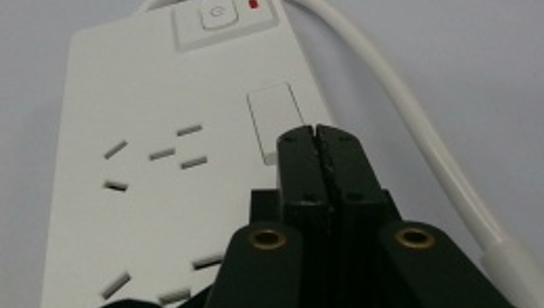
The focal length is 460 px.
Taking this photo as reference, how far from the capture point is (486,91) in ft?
0.523

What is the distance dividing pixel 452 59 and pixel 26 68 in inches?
7.45

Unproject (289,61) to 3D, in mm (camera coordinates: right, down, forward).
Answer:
(6, -30, 148)

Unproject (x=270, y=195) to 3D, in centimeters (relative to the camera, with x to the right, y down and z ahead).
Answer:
(0.0, 0.8, 9.1)

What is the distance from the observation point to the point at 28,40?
22.6cm

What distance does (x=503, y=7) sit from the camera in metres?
0.183

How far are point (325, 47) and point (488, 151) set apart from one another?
0.076m

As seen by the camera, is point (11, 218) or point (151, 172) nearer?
point (151, 172)

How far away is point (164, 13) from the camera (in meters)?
0.177

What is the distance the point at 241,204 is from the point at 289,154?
0.031 m

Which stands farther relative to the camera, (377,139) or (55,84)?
(55,84)

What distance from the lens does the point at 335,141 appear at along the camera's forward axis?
96mm

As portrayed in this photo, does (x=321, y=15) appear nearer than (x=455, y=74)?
No

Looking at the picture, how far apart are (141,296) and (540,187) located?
0.116 m

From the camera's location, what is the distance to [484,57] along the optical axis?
0.169 m

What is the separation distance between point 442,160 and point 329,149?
0.040m

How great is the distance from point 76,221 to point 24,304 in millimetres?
39

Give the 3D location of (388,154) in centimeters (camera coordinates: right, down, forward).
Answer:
(3.8, 0.0, 15.0)

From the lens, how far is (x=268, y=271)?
0.065 meters

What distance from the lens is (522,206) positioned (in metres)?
0.132

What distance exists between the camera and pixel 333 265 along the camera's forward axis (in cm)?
8.0

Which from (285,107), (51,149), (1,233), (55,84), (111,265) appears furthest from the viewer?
(55,84)

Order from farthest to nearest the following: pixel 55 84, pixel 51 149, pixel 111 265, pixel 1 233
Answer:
pixel 55 84 > pixel 51 149 > pixel 1 233 > pixel 111 265
